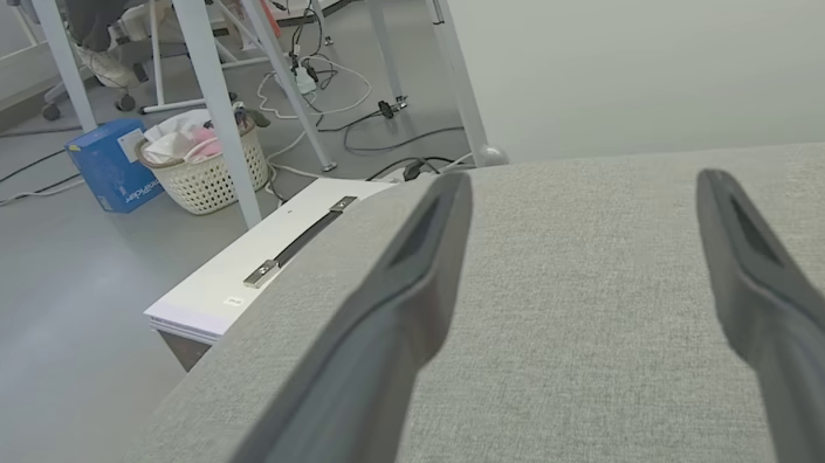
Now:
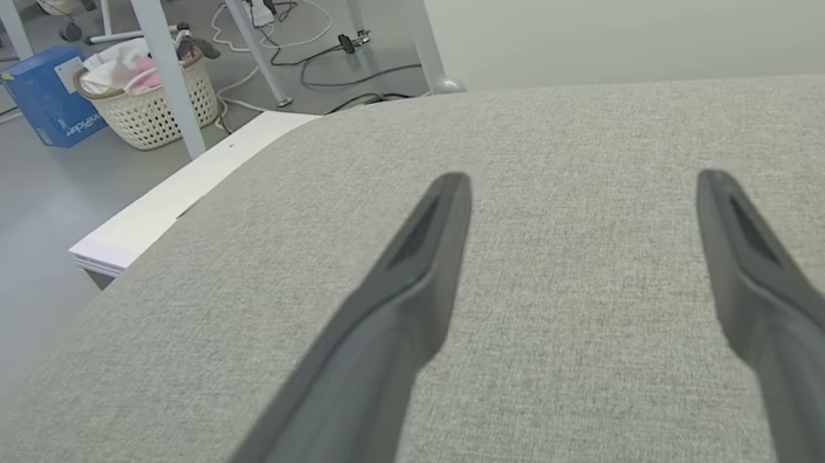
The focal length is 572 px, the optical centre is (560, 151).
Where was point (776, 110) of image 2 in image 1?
[794, 178]
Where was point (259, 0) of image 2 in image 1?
[302, 69]
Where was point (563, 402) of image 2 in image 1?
[627, 435]
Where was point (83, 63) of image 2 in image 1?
[144, 134]
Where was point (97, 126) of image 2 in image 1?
[154, 193]
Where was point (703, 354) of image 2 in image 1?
[741, 393]
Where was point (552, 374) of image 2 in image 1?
[616, 412]
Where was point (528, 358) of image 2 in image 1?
[594, 399]
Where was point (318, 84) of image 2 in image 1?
[360, 149]
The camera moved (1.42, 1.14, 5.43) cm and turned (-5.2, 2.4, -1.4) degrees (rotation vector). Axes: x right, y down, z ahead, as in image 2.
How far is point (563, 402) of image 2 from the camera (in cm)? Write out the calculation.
Match in image 1: (627, 435)
Lens distortion: small
Corrected for the turn = (627, 435) rotated by (5.2, -2.4, 1.4) degrees = (595, 373)
Shift in x = 595 - 563 = 32 px
Pixels from centre = 595 - 560 = 35 px
Depth = (focal length · move right - pixels from centre · move ahead) / shift = (572 · 1.42 - 35 · 5.43) / 32 = (812.24 - 190.05) / 32 = 622.19 / 32 = 19.4 cm
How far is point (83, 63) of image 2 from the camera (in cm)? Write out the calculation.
Match in image 1: (144, 134)
Lens distortion: too large to triangulate
Depth ≈ 130.5 cm
